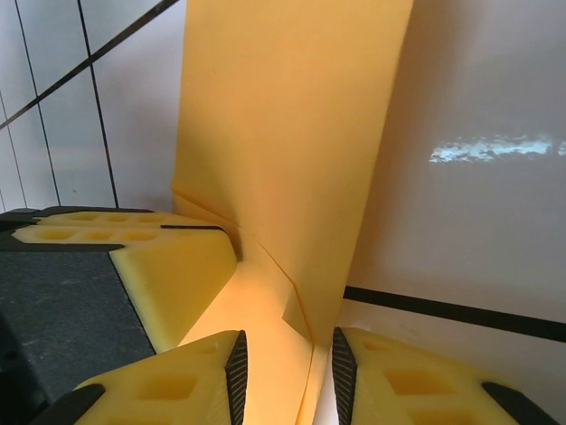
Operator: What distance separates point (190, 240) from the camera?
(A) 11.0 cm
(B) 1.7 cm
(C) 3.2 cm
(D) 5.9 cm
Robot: (A)
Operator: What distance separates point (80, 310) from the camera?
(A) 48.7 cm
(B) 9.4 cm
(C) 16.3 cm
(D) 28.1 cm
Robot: (B)
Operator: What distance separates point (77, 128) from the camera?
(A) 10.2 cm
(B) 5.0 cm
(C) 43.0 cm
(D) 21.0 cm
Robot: (D)
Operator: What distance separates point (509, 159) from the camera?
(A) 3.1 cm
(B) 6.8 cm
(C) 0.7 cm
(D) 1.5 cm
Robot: (B)
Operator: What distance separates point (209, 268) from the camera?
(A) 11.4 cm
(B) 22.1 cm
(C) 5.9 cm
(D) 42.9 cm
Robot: (A)
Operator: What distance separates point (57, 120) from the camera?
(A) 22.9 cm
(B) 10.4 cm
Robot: (A)
